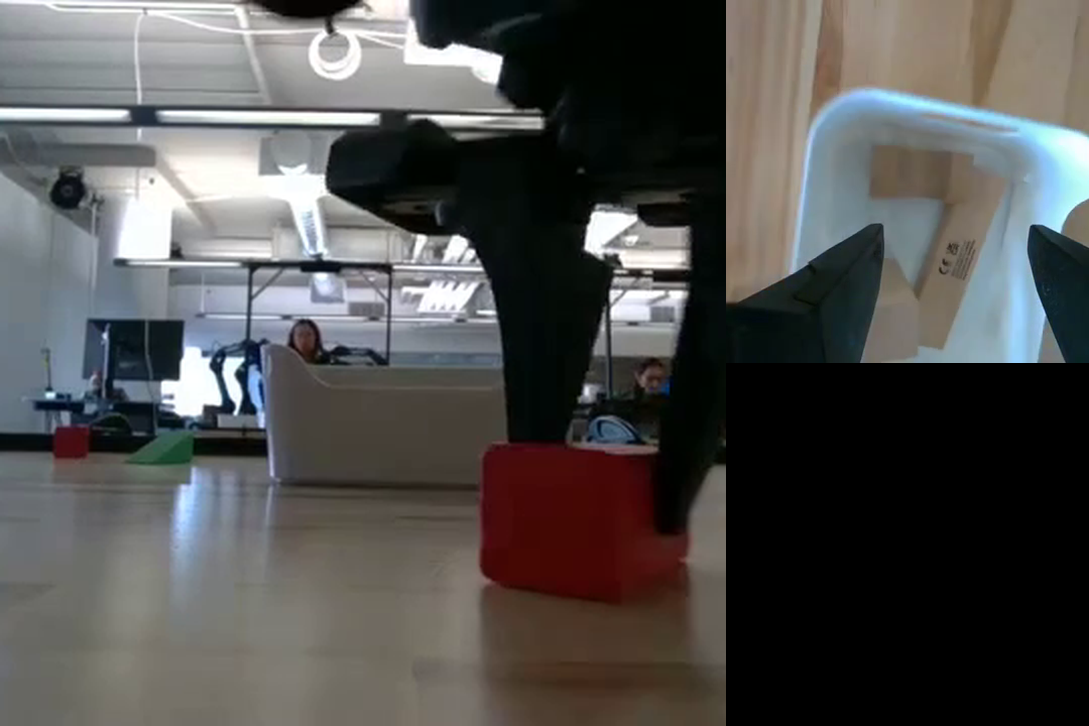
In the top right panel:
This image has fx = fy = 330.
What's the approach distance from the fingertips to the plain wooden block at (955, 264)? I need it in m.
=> I'd say 0.089 meters.
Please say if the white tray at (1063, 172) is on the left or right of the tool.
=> Right, I think.
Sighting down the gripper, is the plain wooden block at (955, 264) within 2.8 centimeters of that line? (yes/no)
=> no
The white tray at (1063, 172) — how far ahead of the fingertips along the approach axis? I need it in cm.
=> 11.8 centimeters along the approach axis.
